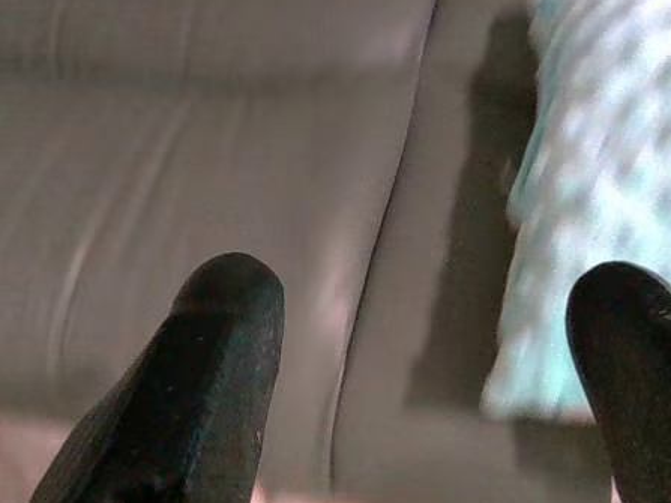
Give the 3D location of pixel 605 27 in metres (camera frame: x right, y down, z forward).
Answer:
(0.123, -0.102, 0.265)

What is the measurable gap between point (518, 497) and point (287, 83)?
26.8cm

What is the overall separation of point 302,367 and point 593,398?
8.67 inches

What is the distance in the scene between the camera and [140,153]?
37.5 centimetres

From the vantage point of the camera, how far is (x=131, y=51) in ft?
1.343

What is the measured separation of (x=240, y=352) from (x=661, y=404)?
5.1 centimetres

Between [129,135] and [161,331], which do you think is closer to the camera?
[161,331]

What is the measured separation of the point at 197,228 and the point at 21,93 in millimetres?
183

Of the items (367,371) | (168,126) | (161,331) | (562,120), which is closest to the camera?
(161,331)

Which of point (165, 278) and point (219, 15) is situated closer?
point (165, 278)

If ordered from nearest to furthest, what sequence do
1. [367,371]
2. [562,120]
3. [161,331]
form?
1. [161,331]
2. [562,120]
3. [367,371]

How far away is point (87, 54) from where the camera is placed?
0.416m

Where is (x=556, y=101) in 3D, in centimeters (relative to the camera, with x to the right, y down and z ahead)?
(9.7, -6.6, 25.9)

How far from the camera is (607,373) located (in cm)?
8.7

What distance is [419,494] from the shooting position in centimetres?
28.8

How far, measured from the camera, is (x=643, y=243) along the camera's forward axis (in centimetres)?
21.1

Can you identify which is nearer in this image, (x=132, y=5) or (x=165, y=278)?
(x=165, y=278)

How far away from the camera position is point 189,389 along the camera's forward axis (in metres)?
0.067

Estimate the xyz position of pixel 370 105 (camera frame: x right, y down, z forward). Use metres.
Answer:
(0.021, -0.088, 0.367)

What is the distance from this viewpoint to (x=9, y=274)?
1.147 ft

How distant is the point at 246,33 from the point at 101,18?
10.3 cm

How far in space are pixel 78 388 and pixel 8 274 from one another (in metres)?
0.078

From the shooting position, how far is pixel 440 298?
0.998 feet
